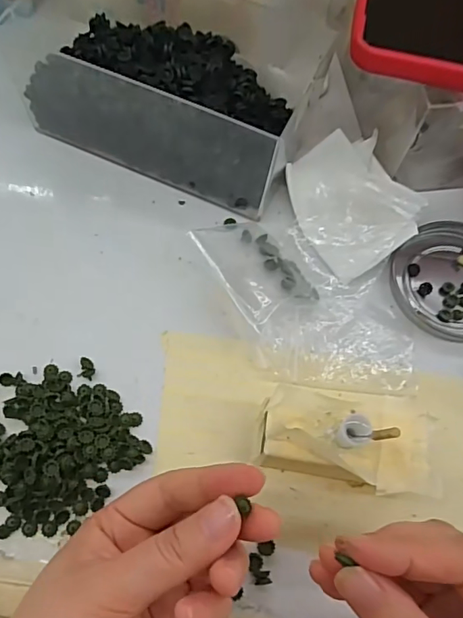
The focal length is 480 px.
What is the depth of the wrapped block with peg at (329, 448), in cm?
24.7
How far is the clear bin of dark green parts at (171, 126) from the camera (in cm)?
31.5
